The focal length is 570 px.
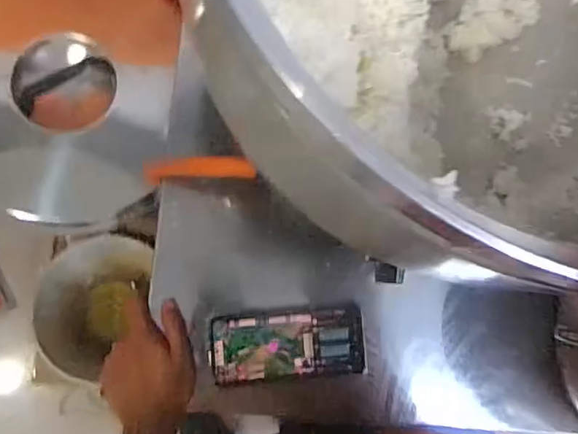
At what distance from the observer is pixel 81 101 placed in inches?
35.32

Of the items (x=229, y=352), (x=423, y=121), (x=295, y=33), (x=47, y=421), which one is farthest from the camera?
(x=47, y=421)

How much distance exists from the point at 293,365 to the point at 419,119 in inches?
11.60

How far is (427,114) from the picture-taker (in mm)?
446

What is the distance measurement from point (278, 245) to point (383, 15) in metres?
0.299

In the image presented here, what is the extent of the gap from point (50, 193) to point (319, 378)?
41.08 inches

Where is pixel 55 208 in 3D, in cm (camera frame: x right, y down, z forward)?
(-57.5, -2.0, 141.1)

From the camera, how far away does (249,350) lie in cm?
59.9

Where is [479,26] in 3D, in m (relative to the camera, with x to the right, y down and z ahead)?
(0.154, -0.154, 0.461)

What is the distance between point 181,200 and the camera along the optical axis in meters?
0.607

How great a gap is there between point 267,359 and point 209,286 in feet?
0.319

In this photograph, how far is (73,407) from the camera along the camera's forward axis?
4.221 ft

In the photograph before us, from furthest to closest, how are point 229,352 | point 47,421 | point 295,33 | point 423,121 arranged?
point 47,421 > point 229,352 > point 423,121 > point 295,33

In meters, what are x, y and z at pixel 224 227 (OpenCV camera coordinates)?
(-0.069, 0.011, 0.612)

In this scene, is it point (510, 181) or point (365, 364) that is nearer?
point (510, 181)

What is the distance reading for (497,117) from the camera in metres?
0.465

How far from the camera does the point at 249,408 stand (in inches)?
23.27

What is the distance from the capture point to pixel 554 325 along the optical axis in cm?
58.1

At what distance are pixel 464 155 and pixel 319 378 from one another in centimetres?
28.4

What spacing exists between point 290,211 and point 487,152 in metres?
0.220

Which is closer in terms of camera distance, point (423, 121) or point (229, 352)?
point (423, 121)

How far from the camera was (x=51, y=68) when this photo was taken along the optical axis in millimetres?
850

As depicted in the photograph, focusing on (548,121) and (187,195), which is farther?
(187,195)
